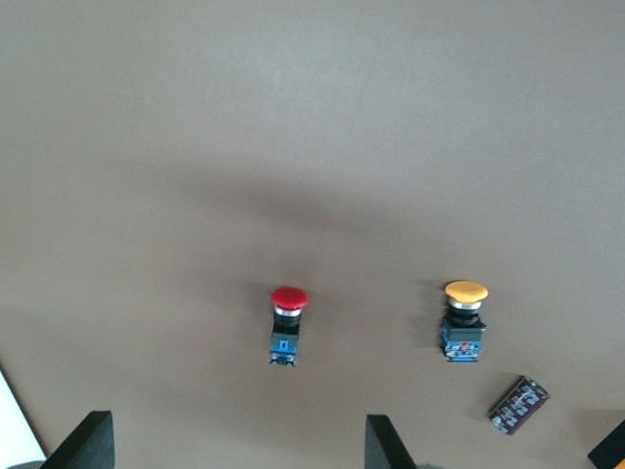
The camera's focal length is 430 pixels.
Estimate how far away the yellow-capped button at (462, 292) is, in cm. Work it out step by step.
True span ≈ 3.8 cm
Edge pixels: (446, 292), (487, 292)
Apparent span = 487 - 446 = 41 px
Distance = focal length × true span / apparent span = 430 × 3.8 / 41 = 39.9 cm
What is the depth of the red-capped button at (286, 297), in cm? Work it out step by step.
True span ≈ 3.8 cm
Edge pixels: (272, 294), (308, 303)
Apparent span = √((308 - 272)² + (303 - 294)²) = 37 px
Distance = focal length × true span / apparent span = 430 × 3.8 / 37 = 44.2 cm
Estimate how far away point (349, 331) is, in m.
0.47
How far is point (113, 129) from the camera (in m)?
0.43
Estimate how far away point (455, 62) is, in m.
0.38
